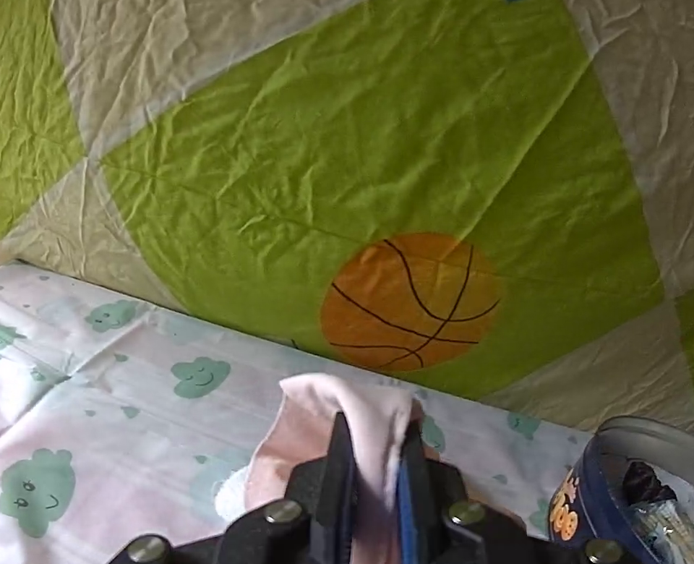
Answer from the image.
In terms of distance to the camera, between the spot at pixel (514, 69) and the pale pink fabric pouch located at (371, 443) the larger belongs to the spot at pixel (514, 69).
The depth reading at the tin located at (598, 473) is two hundred thirty-one millimetres.
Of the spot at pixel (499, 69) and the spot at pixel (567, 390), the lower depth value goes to the spot at pixel (499, 69).
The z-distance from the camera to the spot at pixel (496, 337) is three hundred eighty-nine millimetres.
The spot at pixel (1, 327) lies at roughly two hundred ninety-nine millimetres from the camera.
